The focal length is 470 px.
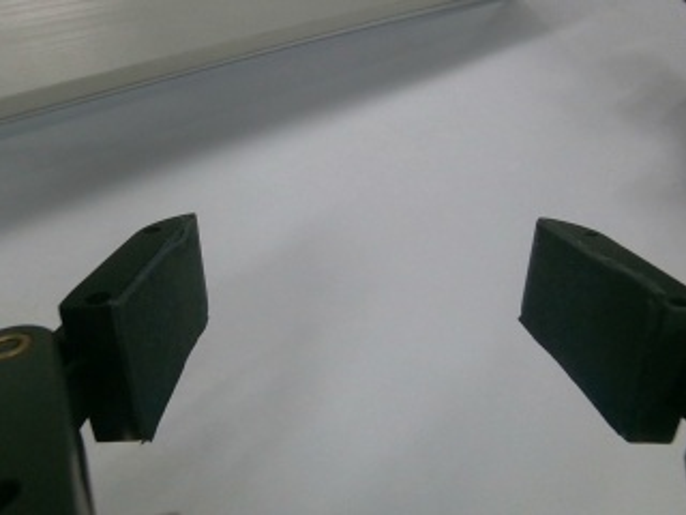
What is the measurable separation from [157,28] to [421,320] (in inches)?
6.90

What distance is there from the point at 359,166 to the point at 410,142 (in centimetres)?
3.8

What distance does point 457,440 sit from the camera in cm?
17.5

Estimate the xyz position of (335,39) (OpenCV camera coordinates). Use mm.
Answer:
(-4, -126, 268)

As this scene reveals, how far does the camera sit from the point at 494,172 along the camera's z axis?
257mm

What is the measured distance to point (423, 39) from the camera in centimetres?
29.7

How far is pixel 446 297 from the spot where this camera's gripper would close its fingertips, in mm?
109

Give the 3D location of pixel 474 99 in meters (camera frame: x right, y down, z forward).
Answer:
(0.080, -0.096, 0.284)

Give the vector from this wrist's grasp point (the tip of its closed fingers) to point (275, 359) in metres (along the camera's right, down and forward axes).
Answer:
(-0.027, 0.041, 0.060)

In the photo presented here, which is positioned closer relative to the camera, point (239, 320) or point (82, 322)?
point (82, 322)

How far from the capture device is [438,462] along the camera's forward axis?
16.9cm

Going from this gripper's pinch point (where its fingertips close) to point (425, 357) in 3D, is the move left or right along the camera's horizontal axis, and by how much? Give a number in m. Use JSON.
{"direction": "right", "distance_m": 0.030}

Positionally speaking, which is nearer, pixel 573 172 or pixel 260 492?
pixel 260 492

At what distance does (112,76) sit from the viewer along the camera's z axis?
0.193 metres

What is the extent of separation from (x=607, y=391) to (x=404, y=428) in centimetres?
9.8

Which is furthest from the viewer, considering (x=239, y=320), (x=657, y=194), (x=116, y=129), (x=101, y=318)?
(x=657, y=194)

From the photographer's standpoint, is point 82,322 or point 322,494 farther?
point 322,494

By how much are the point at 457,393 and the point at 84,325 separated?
14.9 centimetres

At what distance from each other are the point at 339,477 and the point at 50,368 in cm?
11.5

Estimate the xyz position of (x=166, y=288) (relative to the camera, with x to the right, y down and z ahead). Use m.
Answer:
(-0.033, 0.006, 0.087)

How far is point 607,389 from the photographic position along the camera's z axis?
8.4cm

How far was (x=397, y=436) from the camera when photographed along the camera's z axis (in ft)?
0.553

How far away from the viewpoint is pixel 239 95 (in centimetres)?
22.3

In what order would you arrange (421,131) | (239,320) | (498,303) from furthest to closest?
(421,131) → (498,303) → (239,320)

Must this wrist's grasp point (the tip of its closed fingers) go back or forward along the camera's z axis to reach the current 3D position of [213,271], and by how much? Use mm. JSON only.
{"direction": "forward", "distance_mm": 68}

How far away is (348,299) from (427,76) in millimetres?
163

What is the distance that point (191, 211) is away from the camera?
185 mm
